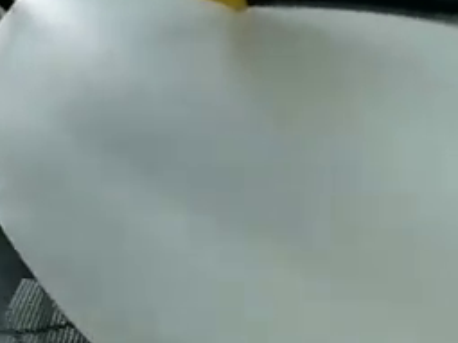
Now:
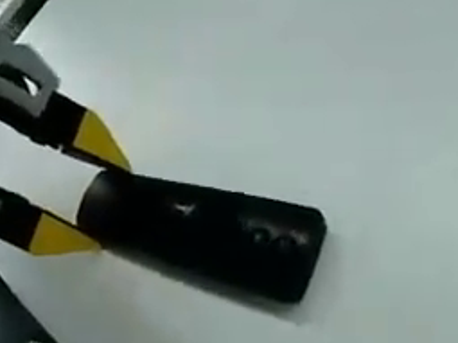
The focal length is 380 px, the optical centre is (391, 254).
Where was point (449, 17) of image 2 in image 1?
out of view
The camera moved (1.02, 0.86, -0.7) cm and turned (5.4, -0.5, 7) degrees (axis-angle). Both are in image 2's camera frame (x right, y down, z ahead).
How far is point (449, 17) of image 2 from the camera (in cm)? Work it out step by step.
Match in image 1: out of view, so can't triangulate
Estimated depth ≈ 17.2 cm
